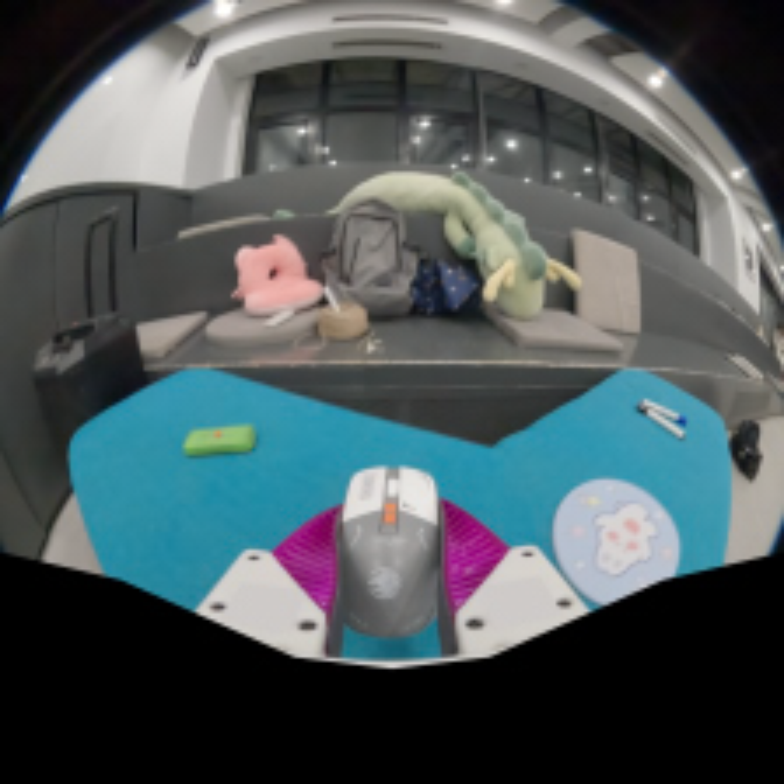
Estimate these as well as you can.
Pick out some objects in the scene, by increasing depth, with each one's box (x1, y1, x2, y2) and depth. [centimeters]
round blue mouse pad: [553, 480, 679, 606]; 24.2 cm
green case: [182, 424, 256, 455]; 38.0 cm
gray seat cushion: [136, 312, 206, 360]; 80.0 cm
gray seat cushion: [206, 308, 318, 346]; 86.3 cm
green dragon plush toy: [329, 172, 581, 318]; 88.1 cm
gray seat cushion: [483, 304, 623, 354]; 91.2 cm
gray backpack: [322, 200, 420, 318]; 98.3 cm
dark blue bag: [413, 259, 483, 315]; 104.8 cm
pink plush pillow: [231, 234, 322, 315]; 105.2 cm
gray seat cushion: [570, 231, 640, 332]; 110.9 cm

